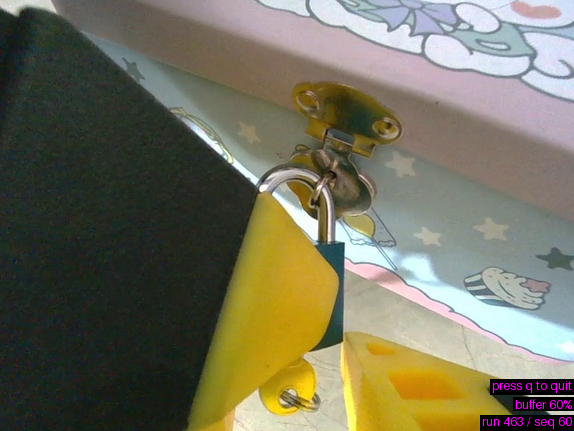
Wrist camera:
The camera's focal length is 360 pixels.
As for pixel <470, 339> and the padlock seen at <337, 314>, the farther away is pixel <470, 339>.
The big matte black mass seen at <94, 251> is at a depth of 1.7in.
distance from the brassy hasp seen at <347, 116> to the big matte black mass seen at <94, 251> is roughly 2.1in
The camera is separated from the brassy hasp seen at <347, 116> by 2.9in.
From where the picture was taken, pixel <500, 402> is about 2.4in away.
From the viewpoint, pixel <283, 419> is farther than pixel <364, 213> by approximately 2.6in.
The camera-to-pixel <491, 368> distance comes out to 6.1in.
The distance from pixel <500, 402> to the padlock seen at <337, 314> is 1.4in.
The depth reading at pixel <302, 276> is 2.5in.
